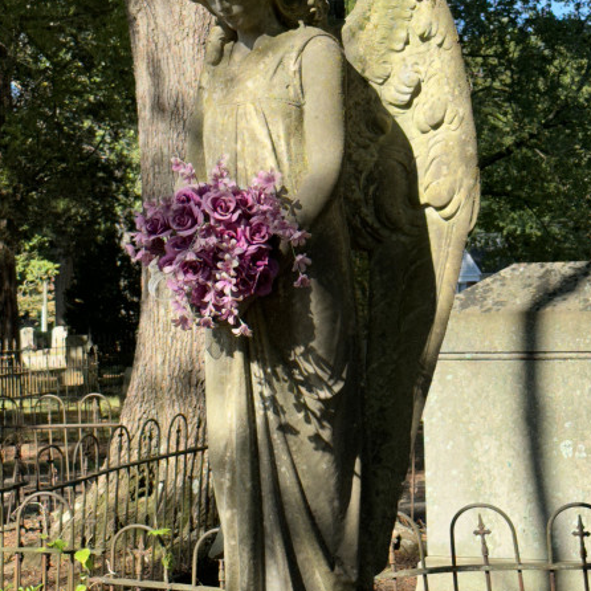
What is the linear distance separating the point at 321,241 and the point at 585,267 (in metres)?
2.97

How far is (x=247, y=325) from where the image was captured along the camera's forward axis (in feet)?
10.7

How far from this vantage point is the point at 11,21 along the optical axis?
17481 millimetres

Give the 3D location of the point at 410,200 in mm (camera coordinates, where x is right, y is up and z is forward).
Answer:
(394, 326, 3760)

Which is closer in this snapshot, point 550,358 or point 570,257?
point 550,358

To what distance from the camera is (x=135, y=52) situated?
8622mm

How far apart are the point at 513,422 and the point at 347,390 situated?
2401 millimetres

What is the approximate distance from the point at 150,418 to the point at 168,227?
5244 mm

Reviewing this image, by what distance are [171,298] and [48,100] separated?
17.6 meters

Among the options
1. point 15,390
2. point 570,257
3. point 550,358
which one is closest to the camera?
point 550,358

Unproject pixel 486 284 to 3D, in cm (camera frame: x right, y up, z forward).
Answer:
(104, 6, 598)

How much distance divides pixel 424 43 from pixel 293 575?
1.82m

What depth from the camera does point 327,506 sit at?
3442mm

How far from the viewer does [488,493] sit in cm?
570

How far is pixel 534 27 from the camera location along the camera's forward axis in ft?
58.5

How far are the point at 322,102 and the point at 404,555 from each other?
18.5 ft

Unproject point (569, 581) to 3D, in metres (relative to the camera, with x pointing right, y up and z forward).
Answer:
(1.37, -1.43, 5.58)

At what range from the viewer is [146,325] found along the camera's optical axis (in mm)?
8493

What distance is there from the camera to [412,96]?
12.3 feet

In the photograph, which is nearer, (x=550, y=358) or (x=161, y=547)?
(x=550, y=358)

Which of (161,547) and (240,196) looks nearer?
(240,196)

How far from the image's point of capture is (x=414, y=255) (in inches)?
149

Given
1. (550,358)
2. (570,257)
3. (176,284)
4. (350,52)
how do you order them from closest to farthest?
(176,284), (350,52), (550,358), (570,257)
